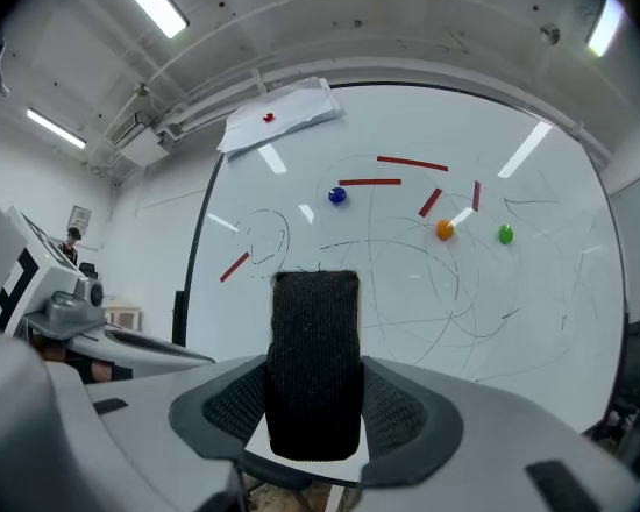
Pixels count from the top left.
Prompt: Which is the more faraway one, the eraser at (314, 360) or point (404, 227)?
1) point (404, 227) 2) the eraser at (314, 360)
Response: 1) point (404, 227)

Prompt: how far away is point (214, 325) from the camera in this shot
1) 29.0 centimeters 2) 9.0 centimeters 3) 16.1 centimeters 4) 52.3 centimeters
Response: 1) 29.0 centimeters

Prompt: Which sits further from the lens, point (425, 353) or point (177, 200)?
1) point (425, 353) 2) point (177, 200)
Response: 2) point (177, 200)

Prompt: What is the direct line distance between the eraser at (314, 360) and point (425, 353)?
1) 39.2 centimeters 2) 20.6 centimeters 3) 10.8 centimeters 4) 74.6 centimeters
Response: 2) 20.6 centimeters

Prompt: Between point (177, 200) and point (214, 325), what's the distance?
1) 234.6 centimeters 2) 150.4 centimeters 3) 570.6 centimeters 4) 365.8 centimeters
Response: 1) 234.6 centimeters

Prompt: please estimate depth for point (234, 239)
1) 64.6 centimeters 2) 8.2 centimeters 3) 32.4 centimeters 4) 16.3 centimeters
Response: 3) 32.4 centimeters

